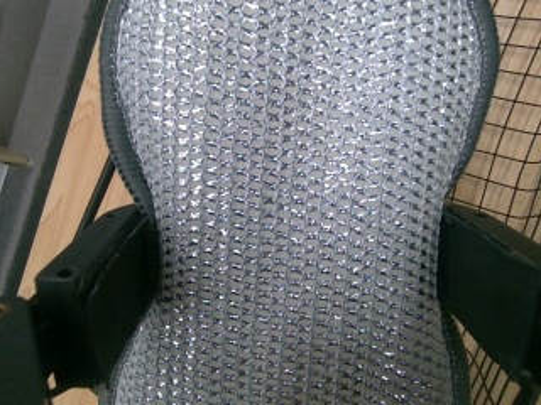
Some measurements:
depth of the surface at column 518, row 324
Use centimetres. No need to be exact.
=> approximately 7 centimetres
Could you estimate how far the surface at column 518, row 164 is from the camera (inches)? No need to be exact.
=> approximately 7 inches
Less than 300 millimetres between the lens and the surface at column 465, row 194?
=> yes
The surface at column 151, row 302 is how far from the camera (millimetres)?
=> approximately 81 millimetres
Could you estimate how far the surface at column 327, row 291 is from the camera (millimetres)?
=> approximately 80 millimetres
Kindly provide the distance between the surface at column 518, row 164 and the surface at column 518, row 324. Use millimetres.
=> approximately 151 millimetres
